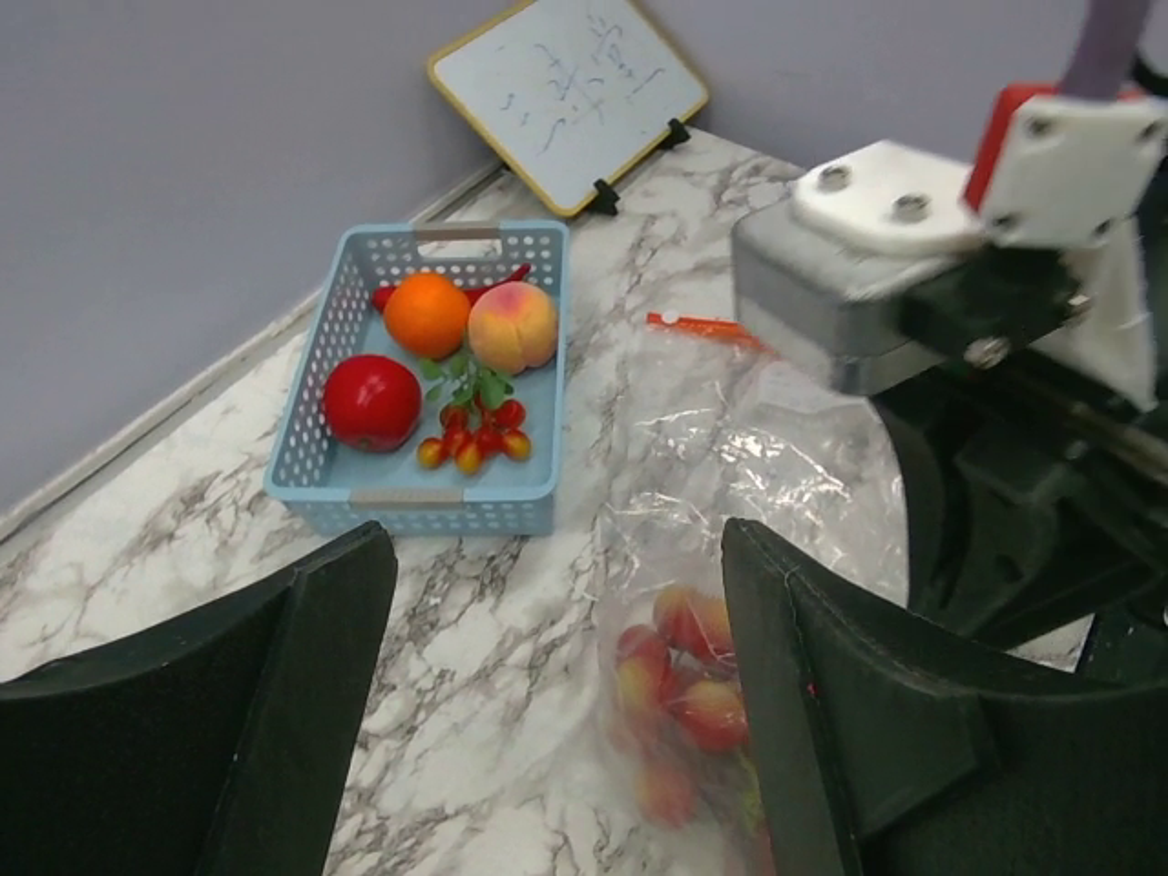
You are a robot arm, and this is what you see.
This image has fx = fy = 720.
* **width across the peach at pixel (513, 329) (centimeters):** 7.7
* **depth of the red apple at pixel (712, 712) (centimeters):** 39.0
* **the red apple at pixel (712, 712) to the basket at pixel (415, 500) dist (centimeters):** 23.9
* **grip width for the food at pixel (371, 402) (centimeters):** 7.8
